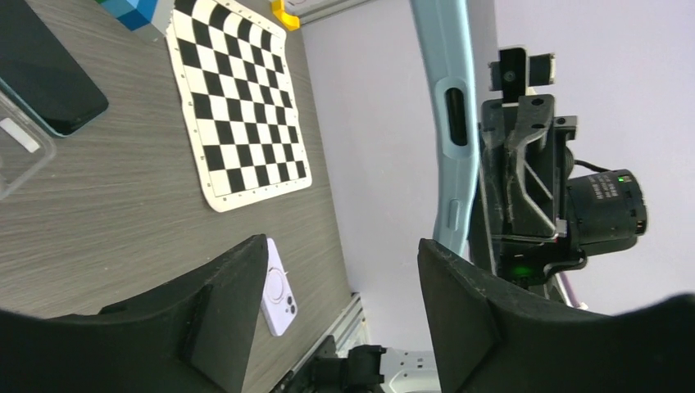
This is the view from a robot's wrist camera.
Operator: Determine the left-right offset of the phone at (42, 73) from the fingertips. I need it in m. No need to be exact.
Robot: 0.26 m left, approximately.
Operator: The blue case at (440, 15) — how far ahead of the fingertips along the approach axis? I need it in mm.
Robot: 18 mm.
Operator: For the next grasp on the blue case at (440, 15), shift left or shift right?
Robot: I'd say right.
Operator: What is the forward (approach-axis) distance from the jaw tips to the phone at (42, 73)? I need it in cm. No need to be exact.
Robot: Around 20 cm forward.
